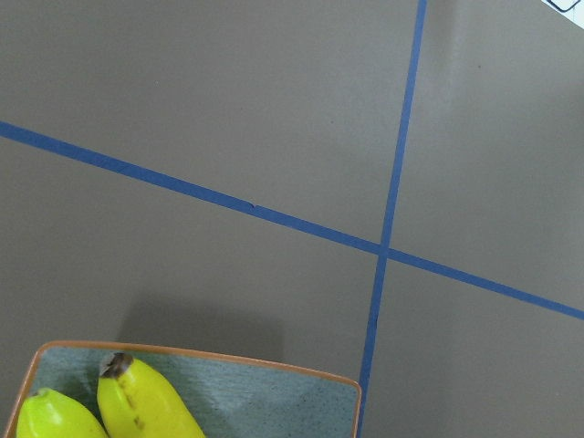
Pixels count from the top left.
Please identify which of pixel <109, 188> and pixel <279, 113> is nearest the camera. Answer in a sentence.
The nearer one is pixel <109, 188>.
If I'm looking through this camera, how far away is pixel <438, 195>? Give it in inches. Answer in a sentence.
It's 17.3 inches away.
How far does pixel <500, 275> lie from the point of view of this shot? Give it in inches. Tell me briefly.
Looks like 18.1 inches.
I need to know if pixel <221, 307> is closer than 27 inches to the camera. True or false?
True
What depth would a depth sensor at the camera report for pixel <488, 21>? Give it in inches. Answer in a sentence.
The camera is 20.2 inches from pixel <488, 21>.
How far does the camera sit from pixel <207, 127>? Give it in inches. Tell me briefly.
About 13.8 inches.
